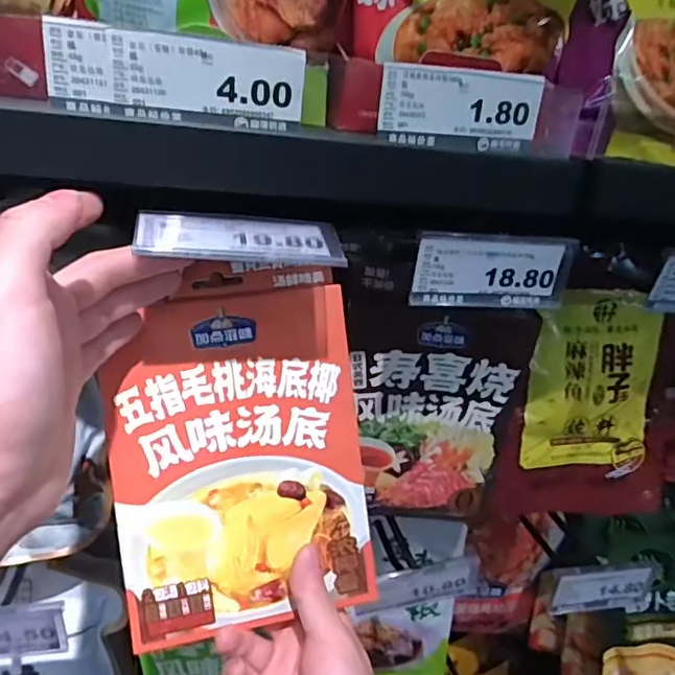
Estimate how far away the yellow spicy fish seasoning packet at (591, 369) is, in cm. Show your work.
Edges: (604, 291), (577, 465)
Physical size ≈ 15.6 cm
Size in the image = √((604 - 577)² + (465 - 291)²) = 176 px
Focal length ≈ 590 px
Distance from the camera = focal length · physical size / size in the image = 590 · 15.6 / 176 = 52.3 cm
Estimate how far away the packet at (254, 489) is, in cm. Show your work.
Edges: (217, 294), (254, 626)
Physical size ≈ 19.5 cm
Size in the image = √((254 - 217)² + (626 - 294)²) = 334 px
Distance from the camera = focal length · physical size / size in the image = 590 · 19.5 / 334 = 34.4 cm
